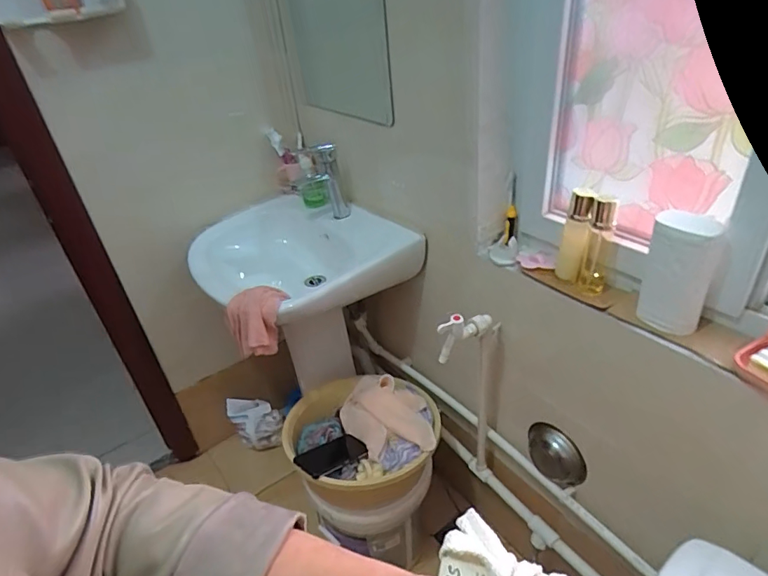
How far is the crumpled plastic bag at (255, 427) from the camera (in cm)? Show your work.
Opposite edges: (227, 417), (284, 417)
Physical span: about 18.6 cm
Apparent span = 284 - 227 = 57 px
Focal length: about 480 px
Distance = focal length * physical span / apparent span = 480 * 18.6 / 57 = 156.6 cm
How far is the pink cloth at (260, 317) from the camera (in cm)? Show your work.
Opposite edges: (256, 287), (256, 356)
Physical span: about 14.5 cm
Apparent span = 356 - 287 = 69 px
Distance = focal length * physical span / apparent span = 480 * 14.5 / 69 = 100.9 cm
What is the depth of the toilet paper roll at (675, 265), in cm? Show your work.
Opposite edges: (693, 213), (667, 333)
Physical span: about 18.9 cm
Apparent span = sqrt((693 - 667)^2 + (333 - 213)^2) = 123 px
Distance = focal length * physical span / apparent span = 480 * 18.9 / 123 = 73.8 cm
